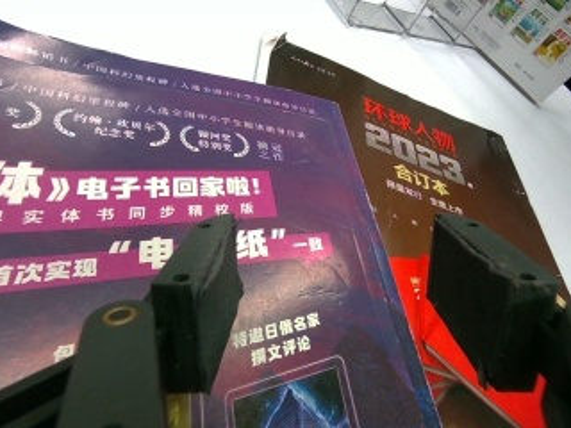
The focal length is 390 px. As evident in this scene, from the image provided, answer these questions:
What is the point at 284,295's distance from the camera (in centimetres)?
13.7

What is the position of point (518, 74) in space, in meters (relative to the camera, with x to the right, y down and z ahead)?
(0.259, -0.156, 0.416)

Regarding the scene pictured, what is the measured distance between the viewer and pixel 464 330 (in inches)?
3.31

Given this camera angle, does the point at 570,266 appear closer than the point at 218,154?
No

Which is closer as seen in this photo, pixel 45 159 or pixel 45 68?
pixel 45 159

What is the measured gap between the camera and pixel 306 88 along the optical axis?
0.787 feet

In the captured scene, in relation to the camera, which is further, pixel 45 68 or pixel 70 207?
pixel 45 68

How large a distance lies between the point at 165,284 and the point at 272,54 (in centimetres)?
21.4

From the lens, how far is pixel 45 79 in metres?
0.154

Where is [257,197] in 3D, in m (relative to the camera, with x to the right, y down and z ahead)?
(-0.011, -0.007, 0.158)

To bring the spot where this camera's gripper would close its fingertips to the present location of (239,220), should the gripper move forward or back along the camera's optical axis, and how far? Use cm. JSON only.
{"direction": "forward", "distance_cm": 3.4}

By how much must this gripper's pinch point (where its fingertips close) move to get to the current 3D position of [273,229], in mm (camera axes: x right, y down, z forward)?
(-19, -2, 39)

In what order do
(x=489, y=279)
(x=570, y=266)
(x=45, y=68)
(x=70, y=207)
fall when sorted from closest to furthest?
(x=489, y=279)
(x=70, y=207)
(x=45, y=68)
(x=570, y=266)

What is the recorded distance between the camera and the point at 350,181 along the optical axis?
0.193 metres

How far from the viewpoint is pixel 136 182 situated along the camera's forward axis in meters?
0.141

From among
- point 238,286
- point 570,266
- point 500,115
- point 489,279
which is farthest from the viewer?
point 500,115

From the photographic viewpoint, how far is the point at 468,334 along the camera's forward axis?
8.2 centimetres

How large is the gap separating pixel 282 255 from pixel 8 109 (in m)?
0.109

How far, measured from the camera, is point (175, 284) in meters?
0.067

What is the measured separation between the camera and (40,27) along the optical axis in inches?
7.27

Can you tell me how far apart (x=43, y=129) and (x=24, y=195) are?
0.097ft

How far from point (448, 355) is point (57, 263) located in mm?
155

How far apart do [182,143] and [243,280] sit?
0.064m

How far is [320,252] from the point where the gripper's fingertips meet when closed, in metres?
0.042

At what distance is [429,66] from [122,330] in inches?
14.57

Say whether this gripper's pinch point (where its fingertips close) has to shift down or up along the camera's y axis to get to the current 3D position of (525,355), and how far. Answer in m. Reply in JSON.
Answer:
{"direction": "down", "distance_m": 0.020}

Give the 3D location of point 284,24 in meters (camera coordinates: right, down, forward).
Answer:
(0.000, -0.141, 0.286)
